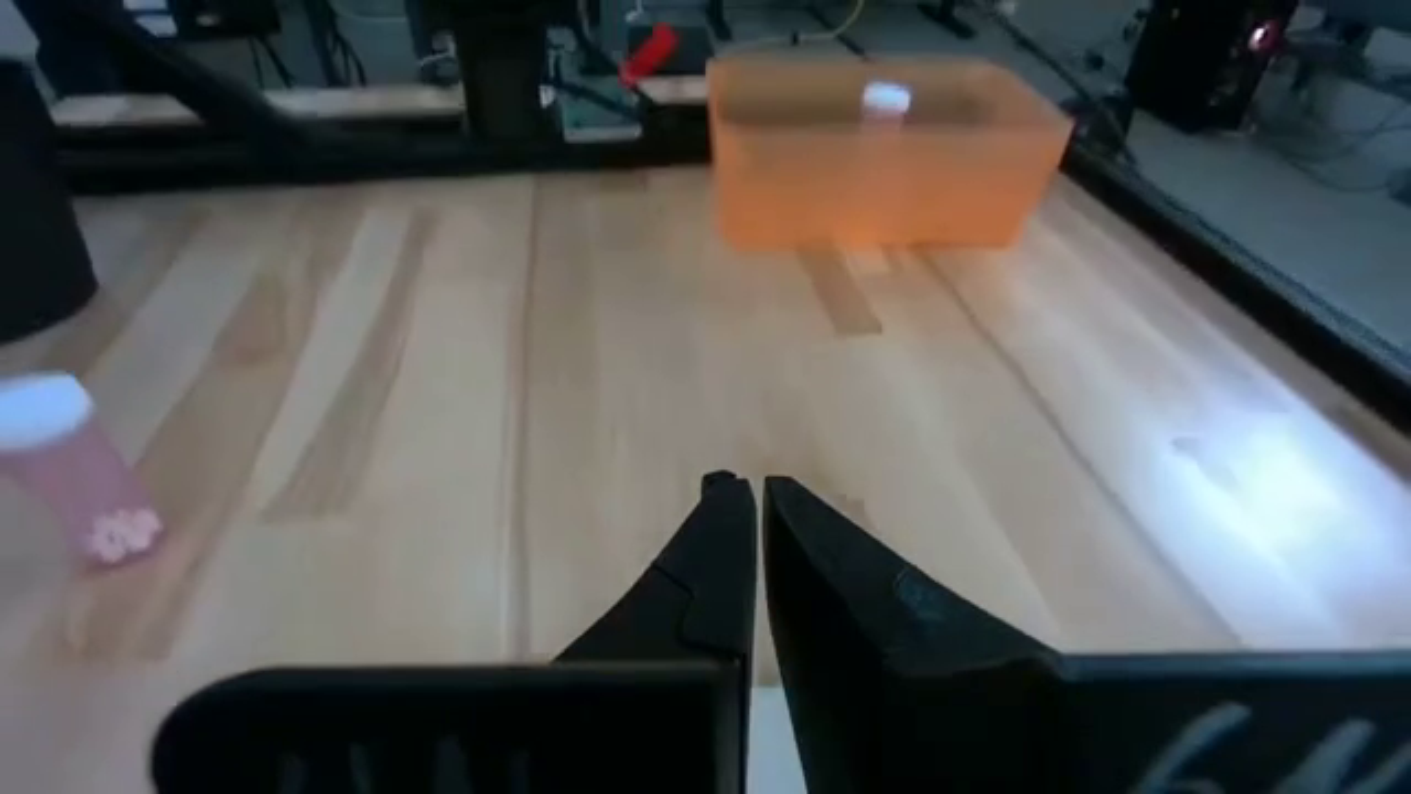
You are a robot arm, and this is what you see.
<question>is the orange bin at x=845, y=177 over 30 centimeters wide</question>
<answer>No.</answer>
